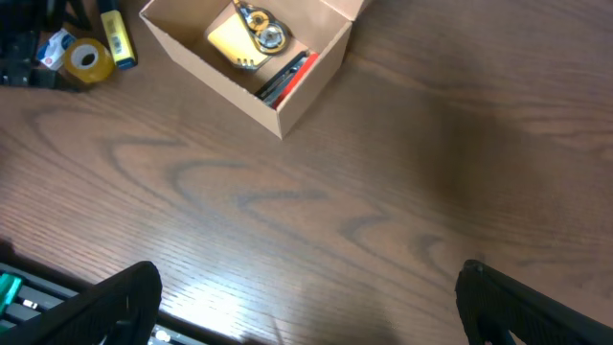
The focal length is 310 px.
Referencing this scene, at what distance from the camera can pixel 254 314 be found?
0.372m

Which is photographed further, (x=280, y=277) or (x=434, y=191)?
(x=434, y=191)

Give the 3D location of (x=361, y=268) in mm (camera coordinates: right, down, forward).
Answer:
(72, 121, 385)

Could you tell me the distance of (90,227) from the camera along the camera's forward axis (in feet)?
1.262

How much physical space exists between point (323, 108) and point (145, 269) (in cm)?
35.9

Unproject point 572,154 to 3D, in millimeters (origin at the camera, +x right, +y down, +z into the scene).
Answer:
(366, -22, 419)

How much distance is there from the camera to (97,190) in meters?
0.393

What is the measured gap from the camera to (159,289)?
0.098 meters

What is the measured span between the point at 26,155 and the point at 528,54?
70.2cm

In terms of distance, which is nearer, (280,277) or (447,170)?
(280,277)

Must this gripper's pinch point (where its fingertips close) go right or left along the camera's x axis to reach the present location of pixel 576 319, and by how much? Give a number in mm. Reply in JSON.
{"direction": "right", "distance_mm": 55}

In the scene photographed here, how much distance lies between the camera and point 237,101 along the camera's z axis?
1.248ft

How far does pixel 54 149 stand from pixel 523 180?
620 mm

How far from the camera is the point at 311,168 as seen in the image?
1.332 ft

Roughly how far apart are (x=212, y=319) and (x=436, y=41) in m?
0.477

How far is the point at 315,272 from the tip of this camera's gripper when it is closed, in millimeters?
302

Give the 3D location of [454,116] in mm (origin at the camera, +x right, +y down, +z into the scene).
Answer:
(207, -75, 424)

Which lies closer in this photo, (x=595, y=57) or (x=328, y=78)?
(x=328, y=78)

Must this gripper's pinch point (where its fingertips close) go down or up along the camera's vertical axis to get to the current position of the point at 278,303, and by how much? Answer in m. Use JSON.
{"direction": "down", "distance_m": 0.125}

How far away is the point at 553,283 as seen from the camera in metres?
0.388

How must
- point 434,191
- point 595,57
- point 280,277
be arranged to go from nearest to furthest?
point 280,277, point 434,191, point 595,57

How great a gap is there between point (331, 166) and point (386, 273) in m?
0.151

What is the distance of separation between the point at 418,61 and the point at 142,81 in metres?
0.384

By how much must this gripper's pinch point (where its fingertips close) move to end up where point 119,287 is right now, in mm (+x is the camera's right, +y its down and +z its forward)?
(-46, -6, -18)

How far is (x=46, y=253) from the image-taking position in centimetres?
37.8

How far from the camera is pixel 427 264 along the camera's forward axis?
388mm

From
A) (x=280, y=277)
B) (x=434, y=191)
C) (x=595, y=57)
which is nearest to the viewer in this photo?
(x=280, y=277)
